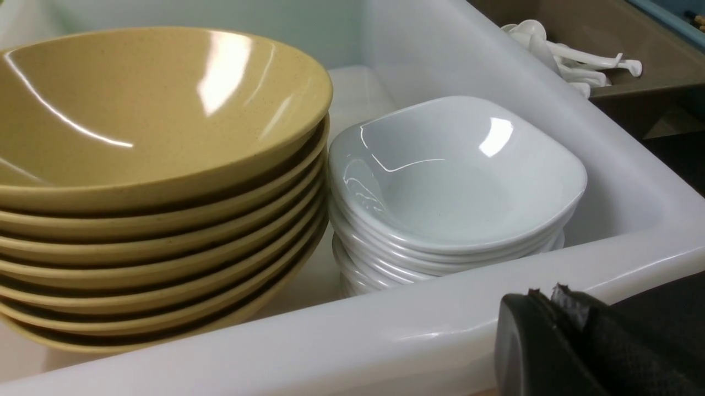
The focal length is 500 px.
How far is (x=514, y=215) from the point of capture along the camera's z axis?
0.273 metres

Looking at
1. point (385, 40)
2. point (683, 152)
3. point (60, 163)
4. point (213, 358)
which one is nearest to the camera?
point (213, 358)

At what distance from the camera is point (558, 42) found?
68.3 centimetres

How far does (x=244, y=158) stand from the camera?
236 mm

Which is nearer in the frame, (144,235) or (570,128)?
(144,235)

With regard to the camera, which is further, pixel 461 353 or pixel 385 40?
pixel 385 40

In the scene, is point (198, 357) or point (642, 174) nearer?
point (198, 357)

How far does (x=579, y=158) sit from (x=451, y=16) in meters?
0.200

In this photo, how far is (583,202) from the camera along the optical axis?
0.981 ft

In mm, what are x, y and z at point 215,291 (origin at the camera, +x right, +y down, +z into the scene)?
(-75, 47, 267)

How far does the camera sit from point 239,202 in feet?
0.796

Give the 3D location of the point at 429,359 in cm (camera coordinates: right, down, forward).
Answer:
(2.9, 6.1, 19.4)

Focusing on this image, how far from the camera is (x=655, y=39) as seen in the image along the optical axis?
53.3cm

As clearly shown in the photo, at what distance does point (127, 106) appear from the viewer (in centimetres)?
37.2

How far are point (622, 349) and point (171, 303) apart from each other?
0.700 feet

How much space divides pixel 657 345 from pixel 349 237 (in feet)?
0.619

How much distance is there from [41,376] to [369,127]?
0.714 feet

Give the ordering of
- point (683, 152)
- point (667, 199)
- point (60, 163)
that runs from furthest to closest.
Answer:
point (683, 152) → point (60, 163) → point (667, 199)

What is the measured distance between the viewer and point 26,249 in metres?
0.217

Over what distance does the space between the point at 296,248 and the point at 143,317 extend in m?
0.088

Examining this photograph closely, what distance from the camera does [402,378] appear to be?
0.194 m

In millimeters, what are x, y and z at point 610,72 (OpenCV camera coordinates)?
(291, -150, 571)

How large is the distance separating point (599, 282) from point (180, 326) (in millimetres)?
204
